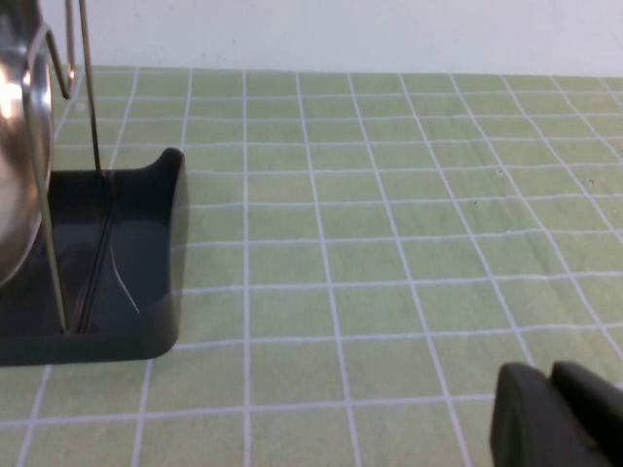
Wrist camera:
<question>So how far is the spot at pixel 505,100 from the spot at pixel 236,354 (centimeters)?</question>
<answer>I get 39.1 centimeters.</answer>
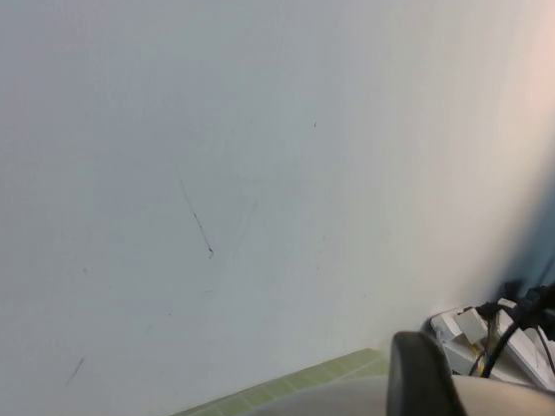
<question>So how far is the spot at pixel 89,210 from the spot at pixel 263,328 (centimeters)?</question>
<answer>I get 33.8 centimeters.</answer>
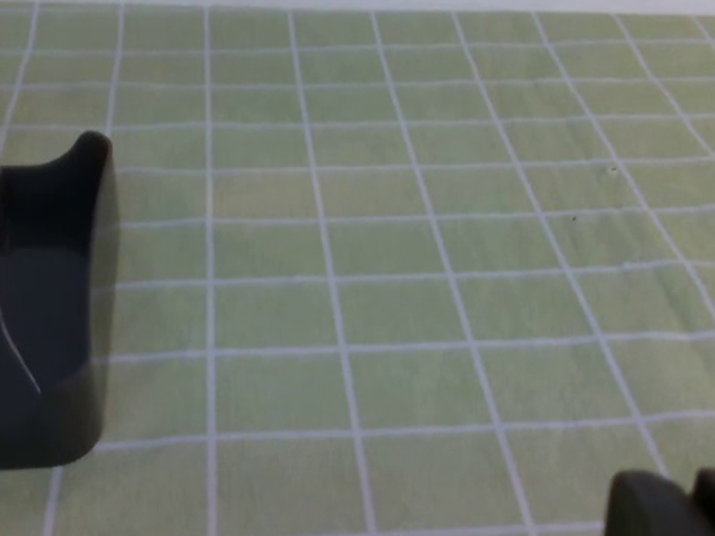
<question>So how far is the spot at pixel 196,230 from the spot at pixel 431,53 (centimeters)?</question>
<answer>I get 22.0 centimeters.</answer>
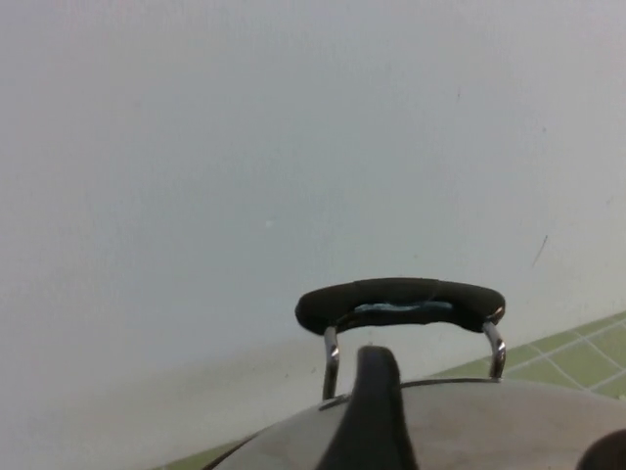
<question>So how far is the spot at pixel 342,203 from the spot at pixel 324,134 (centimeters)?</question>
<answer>I get 4.7 centimeters.</answer>
